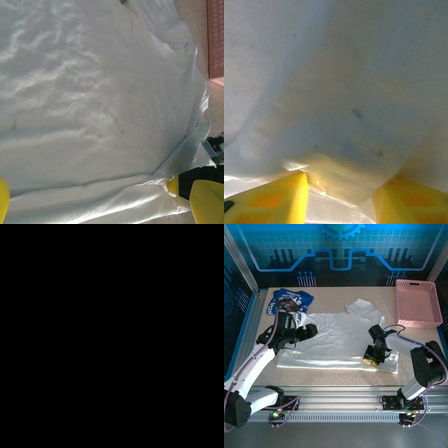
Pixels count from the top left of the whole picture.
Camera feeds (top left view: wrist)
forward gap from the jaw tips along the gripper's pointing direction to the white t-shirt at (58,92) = 0.205 m
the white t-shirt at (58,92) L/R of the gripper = Left
